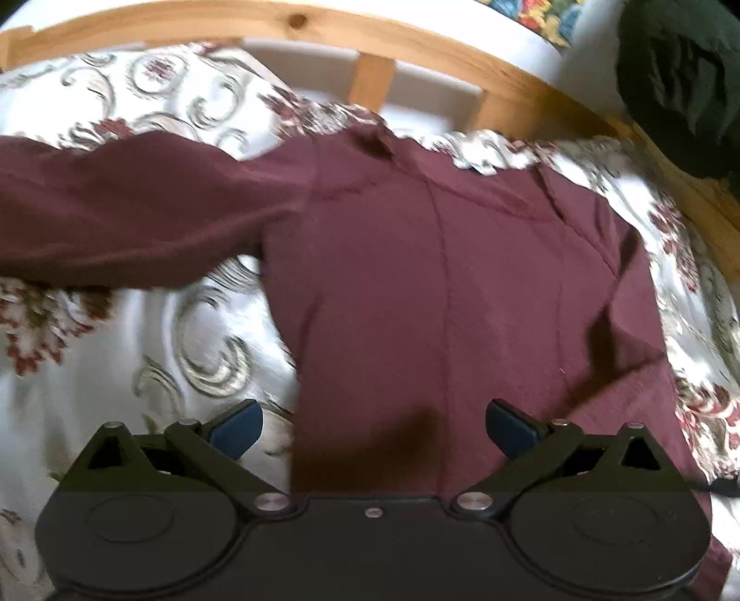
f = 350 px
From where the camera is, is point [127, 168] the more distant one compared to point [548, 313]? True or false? false
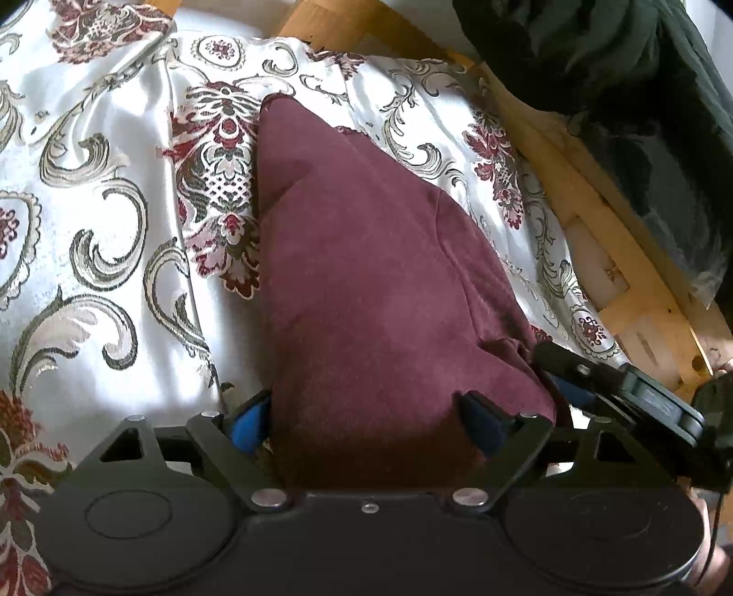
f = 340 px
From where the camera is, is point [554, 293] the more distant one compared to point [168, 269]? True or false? true
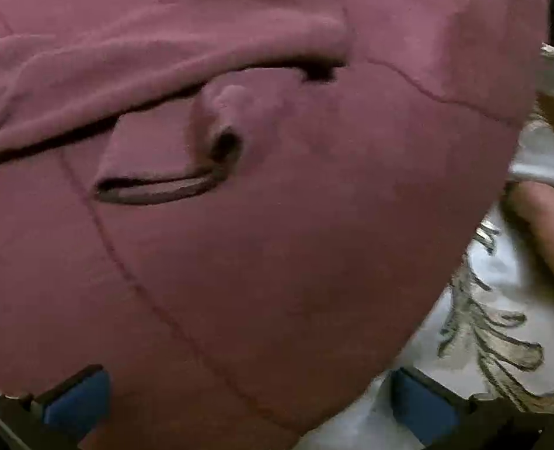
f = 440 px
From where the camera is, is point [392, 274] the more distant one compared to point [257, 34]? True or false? false
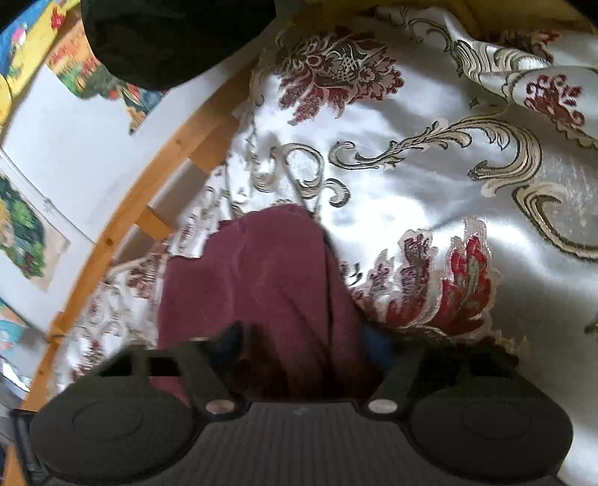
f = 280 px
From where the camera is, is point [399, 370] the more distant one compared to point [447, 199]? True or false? false
